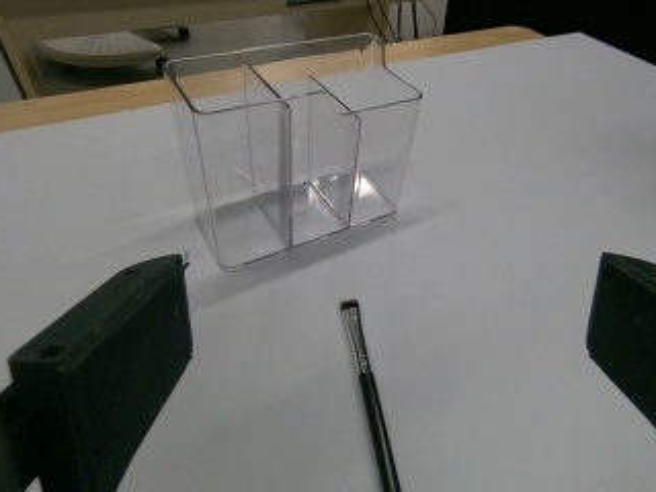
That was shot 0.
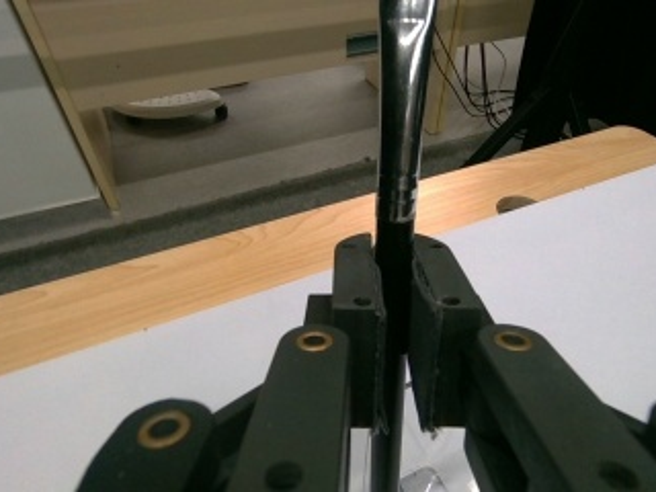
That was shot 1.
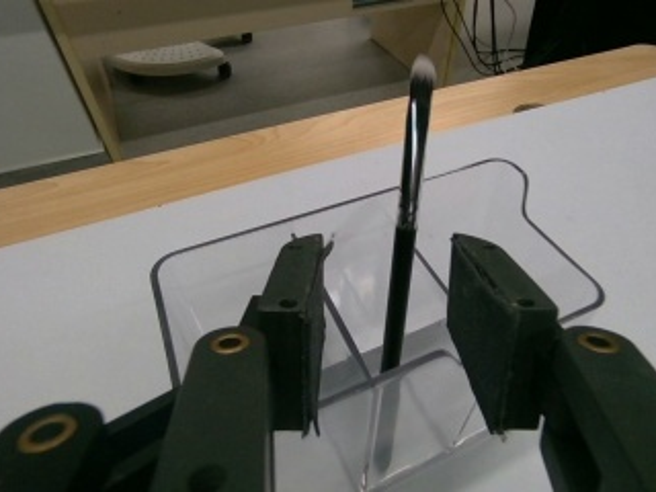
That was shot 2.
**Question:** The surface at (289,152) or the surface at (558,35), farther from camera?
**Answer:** The surface at (558,35)

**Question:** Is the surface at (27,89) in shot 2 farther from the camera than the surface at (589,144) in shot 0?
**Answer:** Yes

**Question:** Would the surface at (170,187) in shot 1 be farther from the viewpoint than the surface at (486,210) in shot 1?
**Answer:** Yes

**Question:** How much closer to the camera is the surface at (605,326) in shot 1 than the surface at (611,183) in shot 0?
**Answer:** 1.9 inches

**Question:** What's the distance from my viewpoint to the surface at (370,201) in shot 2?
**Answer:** About 6.0 inches

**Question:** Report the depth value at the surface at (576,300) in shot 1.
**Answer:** About 12.5 inches

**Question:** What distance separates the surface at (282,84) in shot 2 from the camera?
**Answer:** About 67.6 inches

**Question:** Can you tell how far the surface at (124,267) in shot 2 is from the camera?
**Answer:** About 10.4 inches

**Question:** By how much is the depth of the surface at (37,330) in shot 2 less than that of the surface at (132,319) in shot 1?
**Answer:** 4.0 inches

